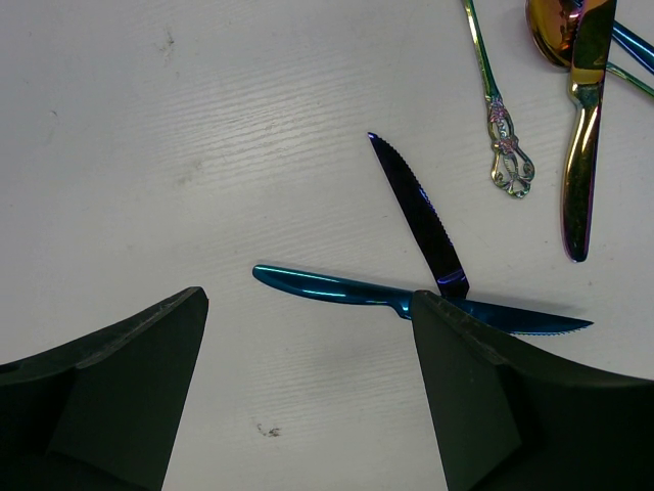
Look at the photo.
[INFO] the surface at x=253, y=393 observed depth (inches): 11.0
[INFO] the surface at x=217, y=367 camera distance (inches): 11.0
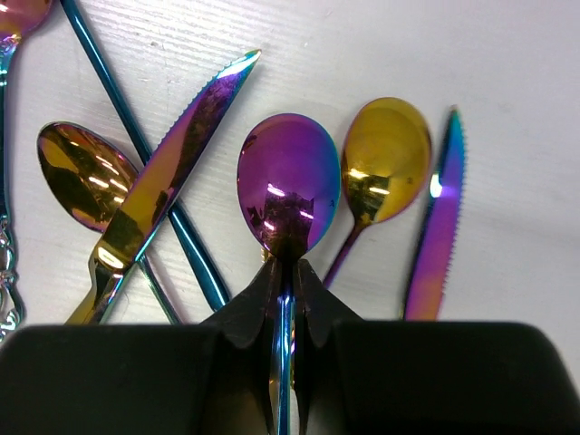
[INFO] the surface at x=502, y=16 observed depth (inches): 5.8
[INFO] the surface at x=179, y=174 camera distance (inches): 5.9
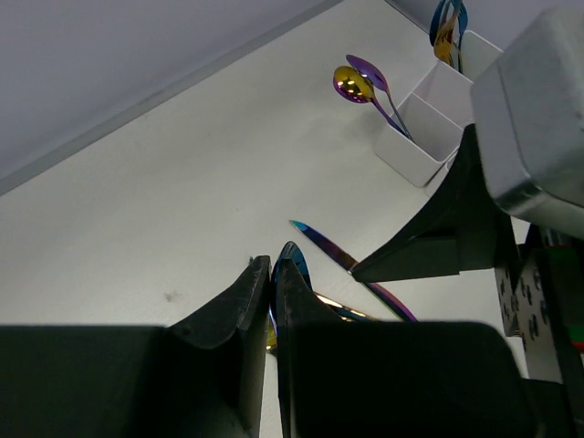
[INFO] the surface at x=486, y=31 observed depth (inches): 24.0
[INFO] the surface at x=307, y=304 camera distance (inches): 3.7
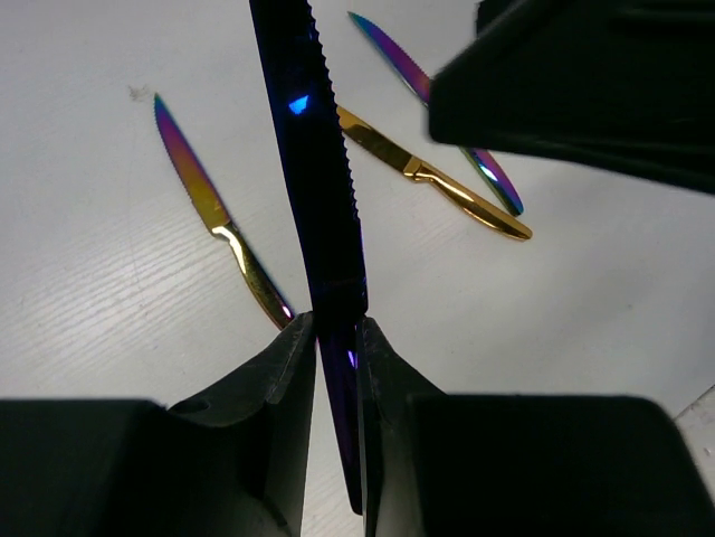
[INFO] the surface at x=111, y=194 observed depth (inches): 12.3
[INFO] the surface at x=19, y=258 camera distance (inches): 11.7
